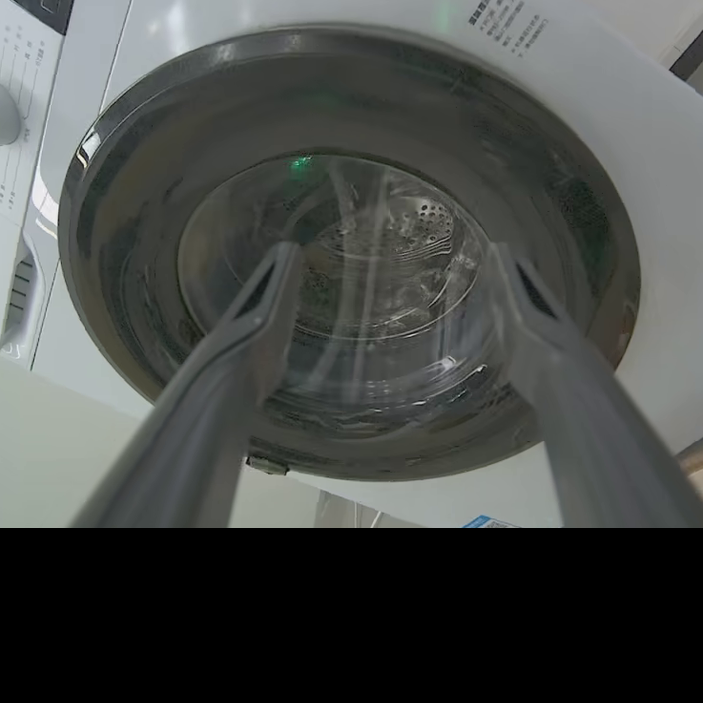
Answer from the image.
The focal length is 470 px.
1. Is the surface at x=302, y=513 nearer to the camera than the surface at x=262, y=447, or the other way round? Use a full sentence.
Between the surface at x=262, y=447 and the surface at x=302, y=513, the one more in the foreground is the surface at x=262, y=447.
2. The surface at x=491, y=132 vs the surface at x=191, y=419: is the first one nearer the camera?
No
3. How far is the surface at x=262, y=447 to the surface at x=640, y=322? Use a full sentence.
The actual distance between the surface at x=262, y=447 and the surface at x=640, y=322 is close to 419 mm.
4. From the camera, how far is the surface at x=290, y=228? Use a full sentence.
The surface at x=290, y=228 sits 458 mm from the camera.
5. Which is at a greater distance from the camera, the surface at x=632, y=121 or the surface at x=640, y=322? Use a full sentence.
Between the surface at x=632, y=121 and the surface at x=640, y=322, the greater distance from the camera belongs to the surface at x=640, y=322.
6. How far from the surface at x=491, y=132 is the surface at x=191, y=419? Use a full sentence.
Taking depth into account, the surface at x=191, y=419 and the surface at x=491, y=132 are 281 mm apart.
